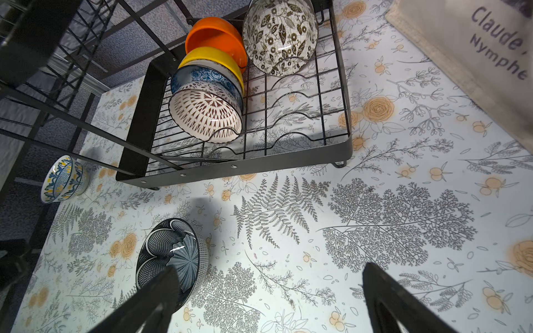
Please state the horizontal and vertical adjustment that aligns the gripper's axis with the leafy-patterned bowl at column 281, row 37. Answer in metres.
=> right by 0.018 m / up by 0.132 m
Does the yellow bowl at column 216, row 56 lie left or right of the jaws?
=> left
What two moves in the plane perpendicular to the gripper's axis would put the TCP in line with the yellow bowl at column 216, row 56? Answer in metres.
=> left by 0.084 m / up by 0.103 m
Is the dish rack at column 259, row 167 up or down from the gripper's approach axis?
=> down
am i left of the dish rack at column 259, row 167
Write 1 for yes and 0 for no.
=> 0
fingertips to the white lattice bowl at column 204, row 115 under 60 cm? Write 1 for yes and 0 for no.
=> 1
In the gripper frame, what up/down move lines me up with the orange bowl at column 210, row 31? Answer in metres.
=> up by 0.141 m
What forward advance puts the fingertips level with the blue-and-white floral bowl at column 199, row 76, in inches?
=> 9.1 in
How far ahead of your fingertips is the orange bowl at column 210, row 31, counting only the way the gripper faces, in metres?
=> 0.324 m
